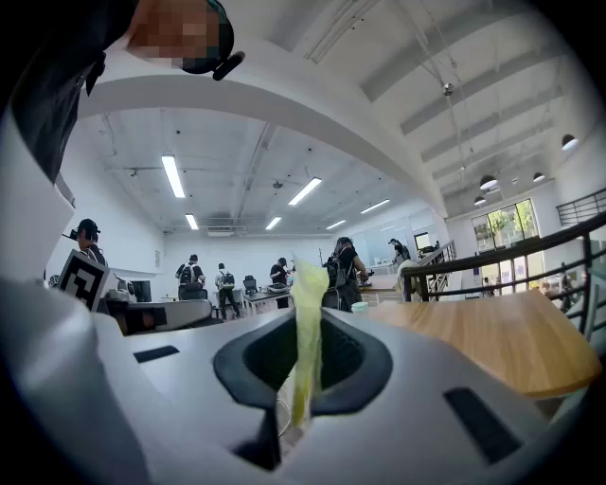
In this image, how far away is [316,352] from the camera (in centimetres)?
8.8

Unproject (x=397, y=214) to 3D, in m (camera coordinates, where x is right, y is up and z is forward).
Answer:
(3.297, 0.867, 4.808)

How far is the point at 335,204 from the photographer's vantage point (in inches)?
223.96

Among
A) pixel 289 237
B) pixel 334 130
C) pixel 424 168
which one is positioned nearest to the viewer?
pixel 334 130

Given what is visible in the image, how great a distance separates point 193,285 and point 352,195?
5.453 meters

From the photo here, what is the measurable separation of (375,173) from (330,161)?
1665mm

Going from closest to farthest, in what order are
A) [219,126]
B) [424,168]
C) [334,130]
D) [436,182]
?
[334,130] < [219,126] < [424,168] < [436,182]

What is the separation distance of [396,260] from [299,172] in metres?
3.944

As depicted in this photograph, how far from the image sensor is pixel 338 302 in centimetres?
153.4

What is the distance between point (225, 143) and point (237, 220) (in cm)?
338.5

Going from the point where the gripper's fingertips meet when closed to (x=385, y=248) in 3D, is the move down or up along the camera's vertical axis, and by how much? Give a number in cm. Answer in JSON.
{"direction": "down", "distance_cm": 35.9}

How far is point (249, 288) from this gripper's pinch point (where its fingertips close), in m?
5.402

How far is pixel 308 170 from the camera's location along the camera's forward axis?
3.490m

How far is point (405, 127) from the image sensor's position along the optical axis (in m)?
2.224

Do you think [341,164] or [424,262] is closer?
[424,262]

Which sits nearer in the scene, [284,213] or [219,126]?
[219,126]

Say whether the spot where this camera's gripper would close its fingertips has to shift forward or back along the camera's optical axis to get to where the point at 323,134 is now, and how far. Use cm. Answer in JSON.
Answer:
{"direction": "forward", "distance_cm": 85.5}

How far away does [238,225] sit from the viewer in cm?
485.7

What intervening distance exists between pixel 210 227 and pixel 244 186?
96.23 inches

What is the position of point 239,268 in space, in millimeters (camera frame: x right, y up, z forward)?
(-2619, -1157, 4968)

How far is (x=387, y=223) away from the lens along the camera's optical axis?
5.045m

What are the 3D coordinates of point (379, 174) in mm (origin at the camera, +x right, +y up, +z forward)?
(2215, 1988, 4027)

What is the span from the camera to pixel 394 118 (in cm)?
209.8

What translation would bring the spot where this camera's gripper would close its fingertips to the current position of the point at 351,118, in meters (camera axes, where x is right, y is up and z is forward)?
(0.401, 1.149, 0.953)

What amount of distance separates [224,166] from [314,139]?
191.7 cm

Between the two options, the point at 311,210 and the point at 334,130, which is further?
the point at 311,210

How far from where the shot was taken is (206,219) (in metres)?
4.408
